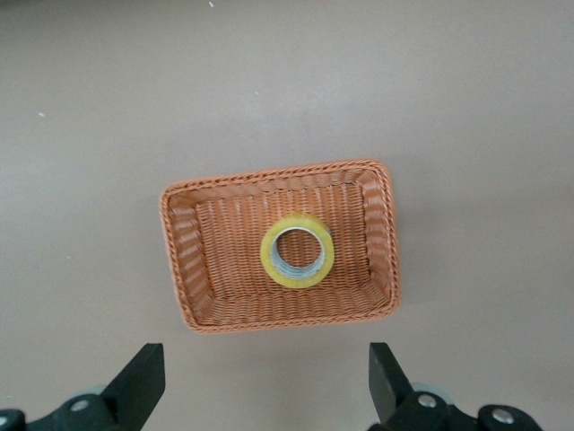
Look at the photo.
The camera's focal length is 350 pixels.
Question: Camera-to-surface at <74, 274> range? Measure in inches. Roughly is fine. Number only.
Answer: 24

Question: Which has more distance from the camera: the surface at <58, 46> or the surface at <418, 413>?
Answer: surface at <58, 46>

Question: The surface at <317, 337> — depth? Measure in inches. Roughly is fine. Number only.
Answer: 24

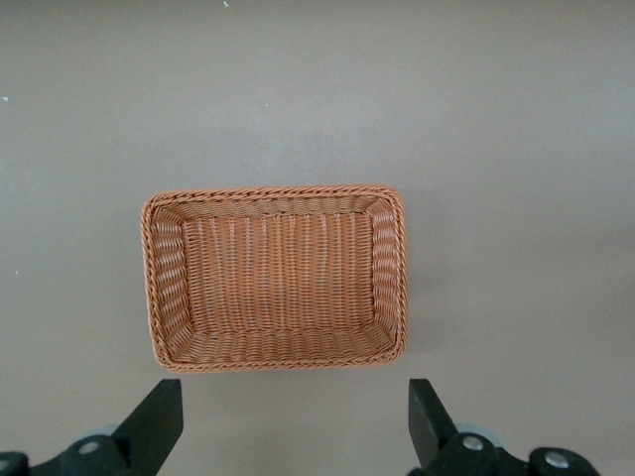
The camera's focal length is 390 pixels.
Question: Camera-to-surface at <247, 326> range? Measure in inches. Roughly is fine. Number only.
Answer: 23

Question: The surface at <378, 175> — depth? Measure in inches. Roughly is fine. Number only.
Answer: 22

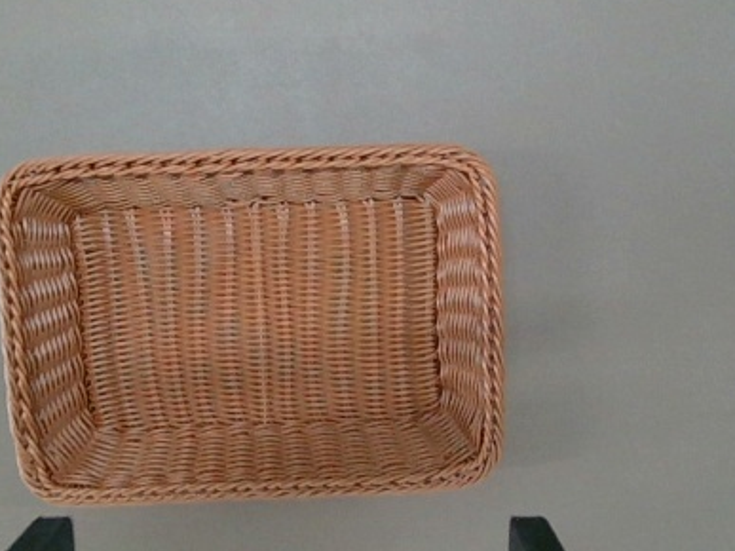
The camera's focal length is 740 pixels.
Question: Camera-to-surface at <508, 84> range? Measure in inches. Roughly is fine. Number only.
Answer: 22

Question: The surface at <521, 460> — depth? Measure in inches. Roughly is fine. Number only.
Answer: 23

